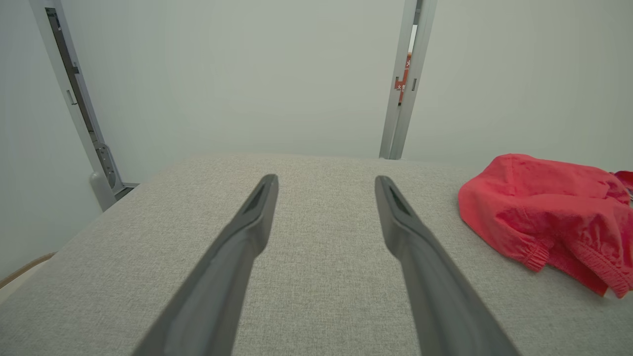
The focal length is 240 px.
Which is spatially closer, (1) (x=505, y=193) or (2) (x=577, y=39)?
(1) (x=505, y=193)

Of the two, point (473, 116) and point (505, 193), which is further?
point (473, 116)

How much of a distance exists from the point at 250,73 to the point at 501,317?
74.9cm

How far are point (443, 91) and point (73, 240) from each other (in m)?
0.870

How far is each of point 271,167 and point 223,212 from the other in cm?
14.4

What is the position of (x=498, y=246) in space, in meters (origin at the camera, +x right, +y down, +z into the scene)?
(0.209, 0.089, 0.270)

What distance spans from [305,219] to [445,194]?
0.228 m

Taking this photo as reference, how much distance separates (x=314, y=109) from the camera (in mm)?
754

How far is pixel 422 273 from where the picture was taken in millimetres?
66

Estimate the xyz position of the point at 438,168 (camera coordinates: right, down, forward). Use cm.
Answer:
(24.1, -0.2, 47.2)

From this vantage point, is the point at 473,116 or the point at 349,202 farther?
the point at 473,116

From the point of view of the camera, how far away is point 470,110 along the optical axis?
2.407ft

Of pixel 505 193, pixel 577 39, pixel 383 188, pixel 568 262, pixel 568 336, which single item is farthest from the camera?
pixel 577 39

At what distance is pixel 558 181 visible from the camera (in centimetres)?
26.9

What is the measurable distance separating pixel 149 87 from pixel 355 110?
65.2cm

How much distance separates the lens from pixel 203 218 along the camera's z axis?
1.038 ft

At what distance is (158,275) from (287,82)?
61.0 cm

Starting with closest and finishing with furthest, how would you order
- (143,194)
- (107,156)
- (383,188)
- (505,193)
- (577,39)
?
(383,188) → (505,193) → (143,194) → (577,39) → (107,156)

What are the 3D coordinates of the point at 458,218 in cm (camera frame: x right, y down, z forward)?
(19.4, 6.7, 32.5)

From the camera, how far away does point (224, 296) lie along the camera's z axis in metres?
0.061

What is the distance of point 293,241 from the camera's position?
0.281m

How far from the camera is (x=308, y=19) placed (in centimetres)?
64.1

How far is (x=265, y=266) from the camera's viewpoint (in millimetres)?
252
